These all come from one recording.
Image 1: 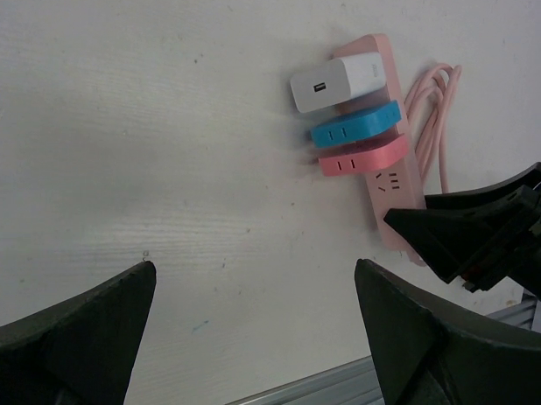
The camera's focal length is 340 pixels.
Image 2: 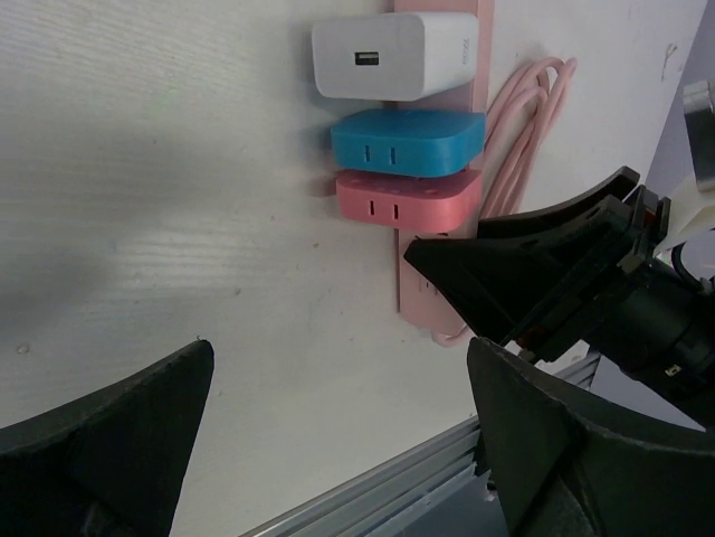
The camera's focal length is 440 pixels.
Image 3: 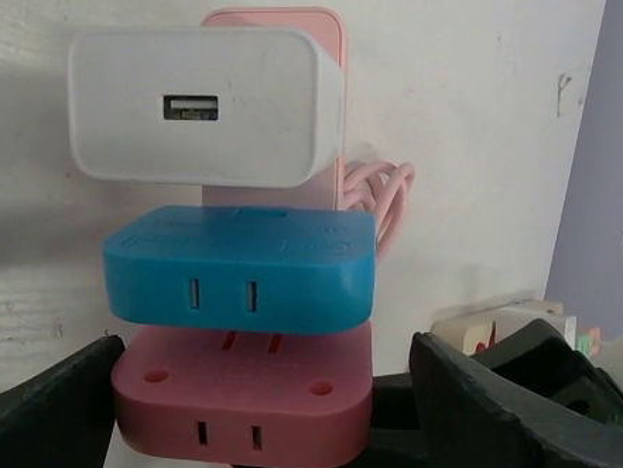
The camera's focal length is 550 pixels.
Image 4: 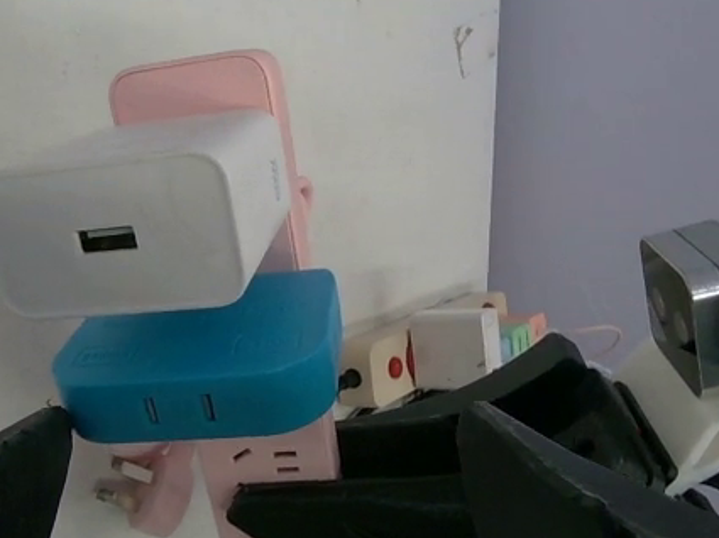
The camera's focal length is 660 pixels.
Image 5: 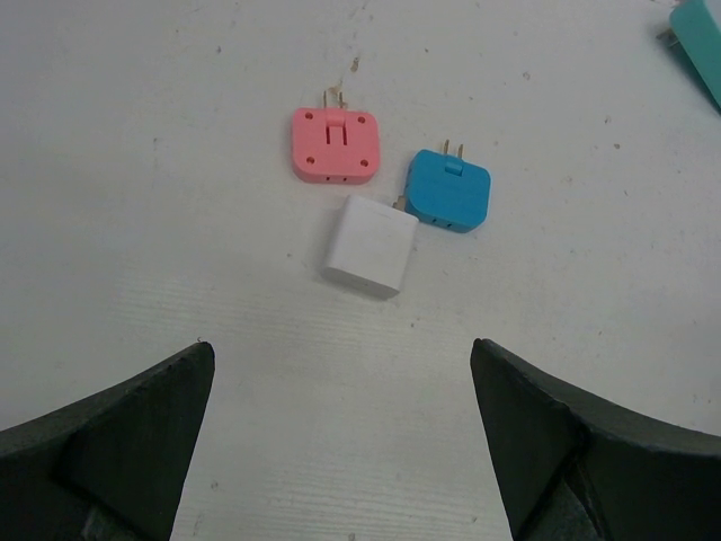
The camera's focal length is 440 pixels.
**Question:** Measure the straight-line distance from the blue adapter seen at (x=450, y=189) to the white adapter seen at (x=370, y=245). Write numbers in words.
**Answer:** nine centimetres

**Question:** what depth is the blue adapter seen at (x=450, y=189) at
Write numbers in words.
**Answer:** thirty-three centimetres

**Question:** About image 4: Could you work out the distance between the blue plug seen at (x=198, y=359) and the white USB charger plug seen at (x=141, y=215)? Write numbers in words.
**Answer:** four centimetres

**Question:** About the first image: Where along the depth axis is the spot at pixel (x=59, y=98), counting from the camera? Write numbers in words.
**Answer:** twenty centimetres

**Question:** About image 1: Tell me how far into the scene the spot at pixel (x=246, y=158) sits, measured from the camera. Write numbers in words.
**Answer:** twenty-eight centimetres

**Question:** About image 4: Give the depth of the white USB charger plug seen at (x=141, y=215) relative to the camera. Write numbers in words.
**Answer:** twelve centimetres

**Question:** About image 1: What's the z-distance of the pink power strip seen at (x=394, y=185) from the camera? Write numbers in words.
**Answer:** thirty-one centimetres

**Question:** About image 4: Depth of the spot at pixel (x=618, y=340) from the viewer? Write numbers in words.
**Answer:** sixty-eight centimetres

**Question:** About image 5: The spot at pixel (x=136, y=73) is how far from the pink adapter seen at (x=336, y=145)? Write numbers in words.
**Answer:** fifteen centimetres

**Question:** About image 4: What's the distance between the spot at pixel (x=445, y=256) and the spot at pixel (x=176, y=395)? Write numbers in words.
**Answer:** forty-eight centimetres

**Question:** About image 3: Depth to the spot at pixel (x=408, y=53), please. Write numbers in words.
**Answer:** thirty-five centimetres

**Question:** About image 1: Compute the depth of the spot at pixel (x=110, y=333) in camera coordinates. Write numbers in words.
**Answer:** ten centimetres

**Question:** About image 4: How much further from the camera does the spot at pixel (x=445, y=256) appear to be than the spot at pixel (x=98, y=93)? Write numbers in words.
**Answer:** thirty-two centimetres

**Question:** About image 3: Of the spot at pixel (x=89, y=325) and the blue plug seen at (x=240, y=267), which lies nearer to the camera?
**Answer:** the blue plug seen at (x=240, y=267)

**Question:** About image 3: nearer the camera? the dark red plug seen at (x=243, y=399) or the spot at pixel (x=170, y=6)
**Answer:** the dark red plug seen at (x=243, y=399)

